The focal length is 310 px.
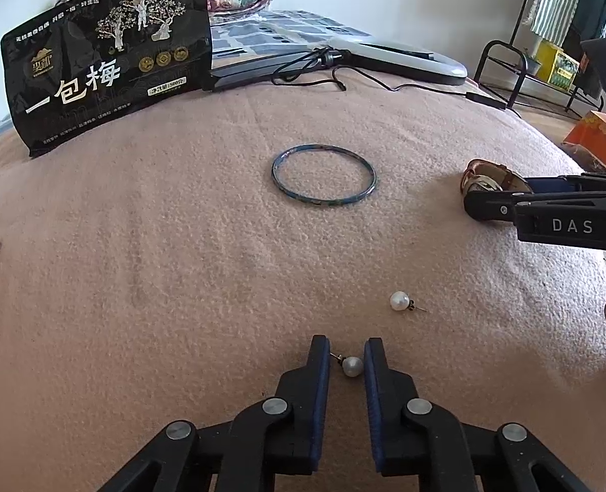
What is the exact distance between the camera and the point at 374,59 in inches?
15.32

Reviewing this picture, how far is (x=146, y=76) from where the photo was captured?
267mm

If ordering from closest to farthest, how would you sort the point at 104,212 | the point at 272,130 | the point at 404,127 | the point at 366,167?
the point at 104,212, the point at 366,167, the point at 272,130, the point at 404,127

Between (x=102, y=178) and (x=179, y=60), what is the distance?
16.9cm

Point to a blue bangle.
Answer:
(323, 183)

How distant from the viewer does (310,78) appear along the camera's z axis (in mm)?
348

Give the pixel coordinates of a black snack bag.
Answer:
[110, 62]

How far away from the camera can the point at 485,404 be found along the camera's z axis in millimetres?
104

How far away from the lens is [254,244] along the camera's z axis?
0.159 meters

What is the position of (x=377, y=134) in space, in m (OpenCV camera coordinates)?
(0.062, -0.097, 0.252)

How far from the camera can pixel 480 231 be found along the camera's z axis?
0.580 ft

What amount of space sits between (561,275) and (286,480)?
0.203 m

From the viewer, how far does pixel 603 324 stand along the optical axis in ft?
0.424

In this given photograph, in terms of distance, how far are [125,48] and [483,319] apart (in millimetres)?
384

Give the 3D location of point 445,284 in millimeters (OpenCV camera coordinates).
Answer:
(72, 19, 147)

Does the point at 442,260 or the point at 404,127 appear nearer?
the point at 442,260

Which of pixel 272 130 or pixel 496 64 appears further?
pixel 496 64

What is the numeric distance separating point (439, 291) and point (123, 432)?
15.8 cm

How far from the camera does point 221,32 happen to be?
2.250 feet

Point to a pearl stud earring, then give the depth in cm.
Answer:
[352, 367], 11.4 cm
